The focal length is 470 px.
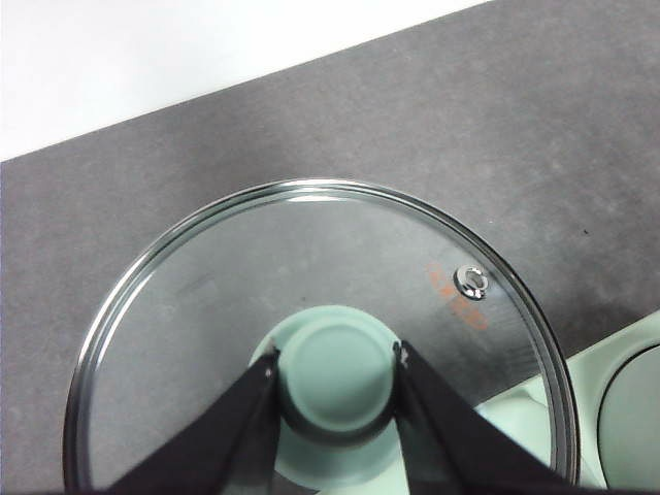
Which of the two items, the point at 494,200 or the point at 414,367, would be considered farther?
the point at 494,200

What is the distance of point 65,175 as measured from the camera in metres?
0.428

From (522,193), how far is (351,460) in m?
0.387

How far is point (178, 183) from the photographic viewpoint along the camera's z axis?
0.431m

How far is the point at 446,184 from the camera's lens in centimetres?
44.3

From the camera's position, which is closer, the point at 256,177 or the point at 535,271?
the point at 535,271

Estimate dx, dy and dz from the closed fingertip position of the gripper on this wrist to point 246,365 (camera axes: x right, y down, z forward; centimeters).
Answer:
(-3.6, 1.5, 5.7)

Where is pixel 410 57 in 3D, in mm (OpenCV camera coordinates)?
(79, -206, 506)

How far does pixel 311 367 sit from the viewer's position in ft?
0.348

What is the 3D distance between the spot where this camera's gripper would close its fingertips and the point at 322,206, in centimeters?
6.7

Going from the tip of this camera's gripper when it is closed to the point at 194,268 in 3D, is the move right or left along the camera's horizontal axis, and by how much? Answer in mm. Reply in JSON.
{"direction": "left", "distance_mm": 50}

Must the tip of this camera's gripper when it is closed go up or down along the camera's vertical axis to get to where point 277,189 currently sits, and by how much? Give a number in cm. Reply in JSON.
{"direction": "up", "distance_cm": 5.1}

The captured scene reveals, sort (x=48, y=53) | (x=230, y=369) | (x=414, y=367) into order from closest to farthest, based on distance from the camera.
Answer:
(x=414, y=367)
(x=230, y=369)
(x=48, y=53)

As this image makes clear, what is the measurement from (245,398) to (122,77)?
0.402 metres

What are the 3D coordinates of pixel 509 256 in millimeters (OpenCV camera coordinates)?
(152, 7, 415)

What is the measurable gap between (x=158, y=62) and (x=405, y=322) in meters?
0.309

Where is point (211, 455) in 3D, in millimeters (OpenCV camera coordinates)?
(-20, 33, 75)

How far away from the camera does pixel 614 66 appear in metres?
0.511

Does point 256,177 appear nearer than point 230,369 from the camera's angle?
No

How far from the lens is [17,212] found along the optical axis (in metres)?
0.412

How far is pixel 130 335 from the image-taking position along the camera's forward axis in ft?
0.502

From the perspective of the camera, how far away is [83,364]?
0.145 meters

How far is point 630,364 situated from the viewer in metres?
0.321

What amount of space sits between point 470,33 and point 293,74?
20.5 centimetres

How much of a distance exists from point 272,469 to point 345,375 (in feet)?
0.098

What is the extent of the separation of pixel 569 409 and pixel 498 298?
0.040m

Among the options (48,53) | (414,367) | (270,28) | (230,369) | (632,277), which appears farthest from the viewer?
(270,28)
